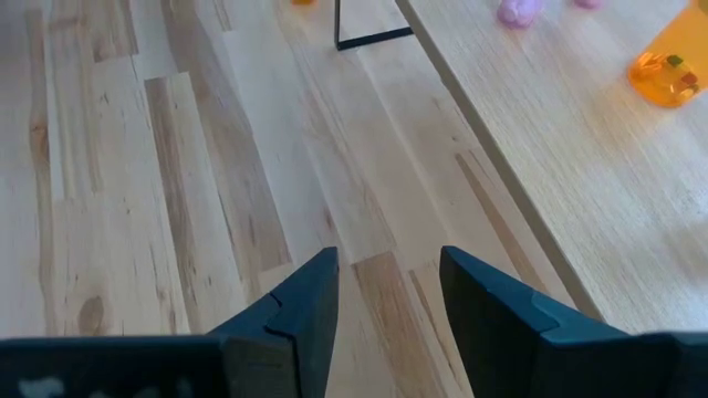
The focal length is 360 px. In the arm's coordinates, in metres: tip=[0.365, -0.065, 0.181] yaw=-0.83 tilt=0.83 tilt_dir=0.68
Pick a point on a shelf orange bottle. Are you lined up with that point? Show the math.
Shelf orange bottle: pixel (669, 67)
Where the gripper would land if lowered vertically: (360, 335)
Gap right in the image ≈ 0.167 m
Gap up in the image ≈ 0.126 m
Image right, in the arm's axes = (cos(yaw), sin(yaw)) = (cos(-0.83), sin(-0.83)) = (0.675, -0.738)
Image up, in the arm's axes = (-sin(yaw), cos(yaw)) = (0.738, 0.675)
Move = gap right × image right + gap up × image up = 0.167 × (0.675, -0.738) + 0.126 × (0.738, 0.675) = (0.206, -0.038) m
New position = tip + move = (0.365, -0.065) + (0.206, -0.038) = (0.571, -0.103) m
Length of the move = √(0.206² + (-0.038)²) = 0.209 m
Lined up (within 0.02 m)? 0.209 ≥ 0.02, so no
